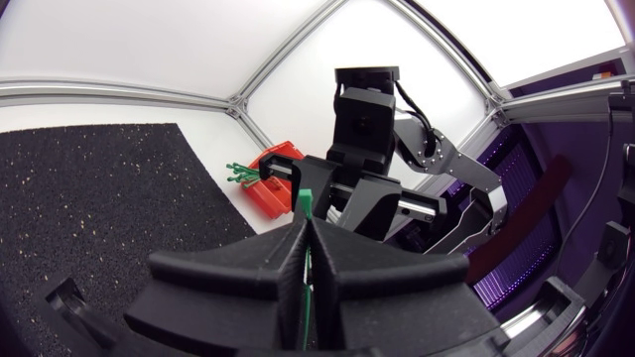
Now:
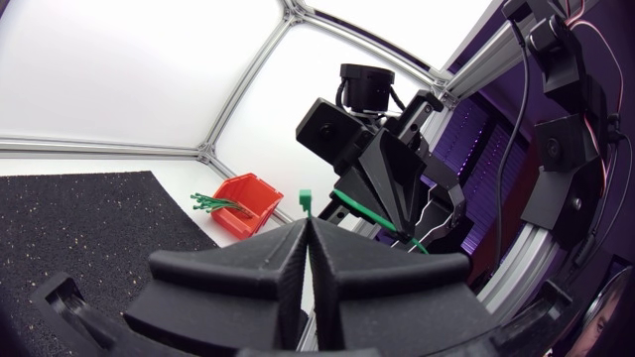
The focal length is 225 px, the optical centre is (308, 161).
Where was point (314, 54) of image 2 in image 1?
[377, 28]
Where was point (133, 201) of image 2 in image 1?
[154, 164]
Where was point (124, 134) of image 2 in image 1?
[150, 76]
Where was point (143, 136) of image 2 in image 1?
[171, 80]
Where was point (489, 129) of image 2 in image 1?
[509, 145]
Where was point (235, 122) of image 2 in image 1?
[276, 80]
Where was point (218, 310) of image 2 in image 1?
on the gripper
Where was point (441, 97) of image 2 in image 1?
[494, 113]
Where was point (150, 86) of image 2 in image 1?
[191, 25]
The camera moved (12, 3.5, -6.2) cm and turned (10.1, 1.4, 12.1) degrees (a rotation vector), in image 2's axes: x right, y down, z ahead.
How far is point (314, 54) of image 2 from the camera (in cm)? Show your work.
Same point in image 1: (377, 28)
Lens distortion: too large to triangulate
Estimated depth ≈ 84.4 cm
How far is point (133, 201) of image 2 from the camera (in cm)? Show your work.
Same point in image 1: (154, 164)
Lens distortion: too large to triangulate
Estimated depth ≈ 40.5 cm
